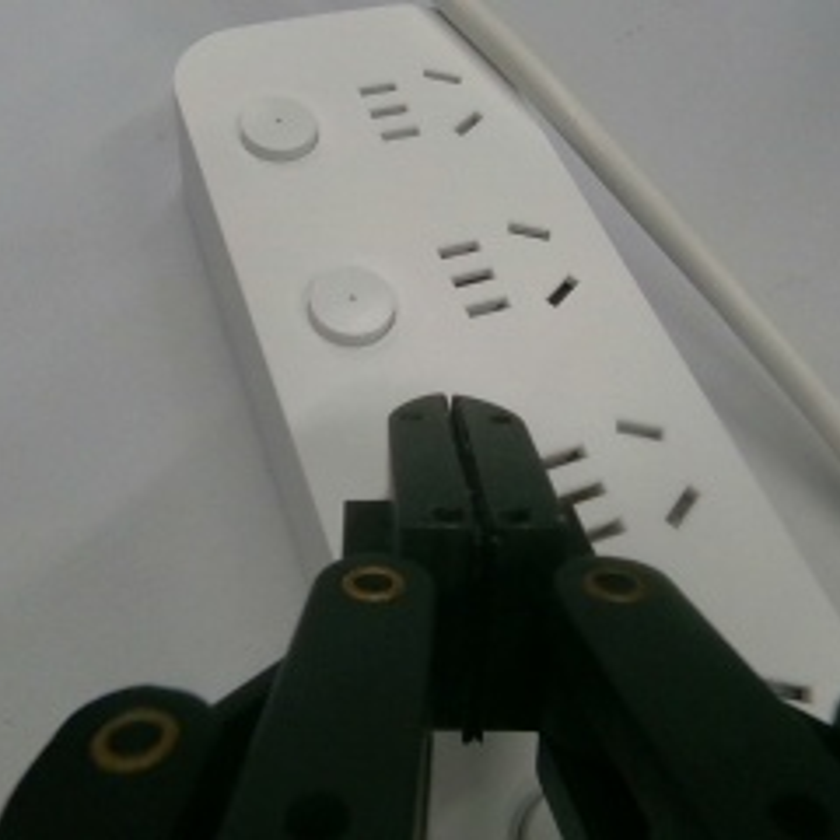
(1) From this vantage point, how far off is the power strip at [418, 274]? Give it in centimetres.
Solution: 13.1
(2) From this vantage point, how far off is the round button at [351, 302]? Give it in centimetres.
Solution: 12.4
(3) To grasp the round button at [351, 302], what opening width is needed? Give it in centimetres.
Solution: 1.4
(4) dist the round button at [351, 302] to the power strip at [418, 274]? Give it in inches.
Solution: 0.6
